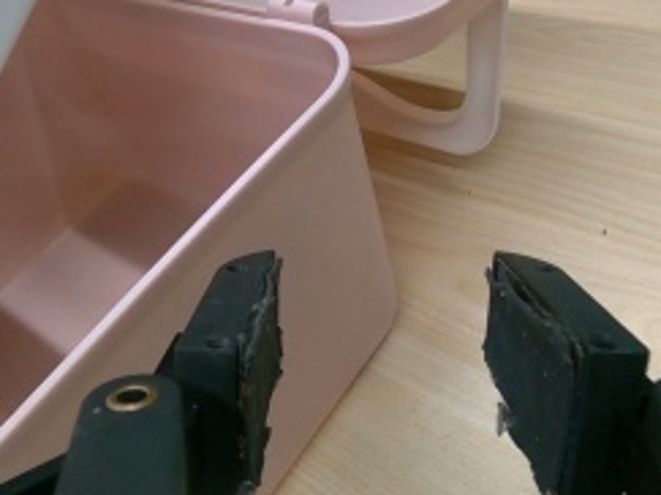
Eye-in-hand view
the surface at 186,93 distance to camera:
24.1 centimeters.
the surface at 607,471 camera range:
7.4 centimeters.
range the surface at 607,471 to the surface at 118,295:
26.5 centimeters.
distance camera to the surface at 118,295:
29.7 centimeters.
